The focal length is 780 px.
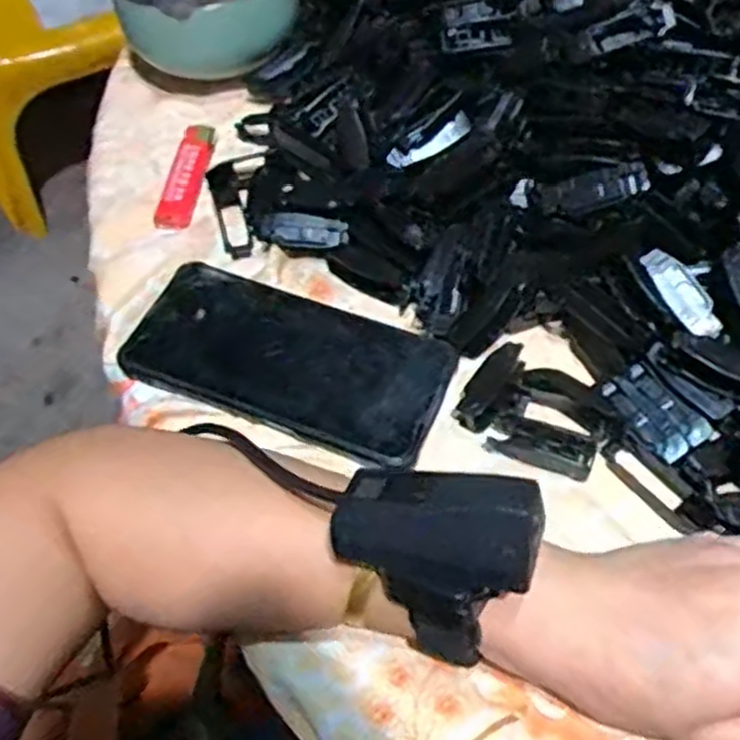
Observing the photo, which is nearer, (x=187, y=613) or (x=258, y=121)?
(x=187, y=613)

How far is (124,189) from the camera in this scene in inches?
19.06

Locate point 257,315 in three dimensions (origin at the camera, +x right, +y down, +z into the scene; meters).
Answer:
(-0.060, -0.029, 0.416)

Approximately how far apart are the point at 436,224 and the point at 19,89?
1.193 m

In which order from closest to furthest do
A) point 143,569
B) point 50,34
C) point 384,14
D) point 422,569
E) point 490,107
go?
point 422,569 → point 143,569 → point 490,107 → point 384,14 → point 50,34

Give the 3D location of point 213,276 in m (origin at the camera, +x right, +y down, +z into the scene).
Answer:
(-0.087, -0.052, 0.431)

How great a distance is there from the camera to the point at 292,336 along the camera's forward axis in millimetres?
411

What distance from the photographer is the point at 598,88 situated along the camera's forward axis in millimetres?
393

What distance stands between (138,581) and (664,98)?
325 millimetres

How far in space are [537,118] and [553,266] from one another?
83 mm

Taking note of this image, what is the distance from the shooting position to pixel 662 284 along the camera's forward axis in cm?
36.7

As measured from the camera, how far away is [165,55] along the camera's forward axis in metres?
0.486

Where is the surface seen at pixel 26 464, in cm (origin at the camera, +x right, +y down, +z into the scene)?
(-14.2, 3.9, 32.1)

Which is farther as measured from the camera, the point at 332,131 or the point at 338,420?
the point at 332,131

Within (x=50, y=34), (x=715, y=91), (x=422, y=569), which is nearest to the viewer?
(x=422, y=569)

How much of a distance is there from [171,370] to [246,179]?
0.460 ft

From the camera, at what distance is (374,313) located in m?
0.421

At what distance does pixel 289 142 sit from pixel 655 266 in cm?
23.0

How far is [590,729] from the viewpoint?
0.300 metres

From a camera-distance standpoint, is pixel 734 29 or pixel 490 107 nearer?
pixel 734 29

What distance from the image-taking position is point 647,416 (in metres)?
0.363

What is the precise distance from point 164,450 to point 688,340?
241 millimetres

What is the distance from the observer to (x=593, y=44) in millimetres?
392
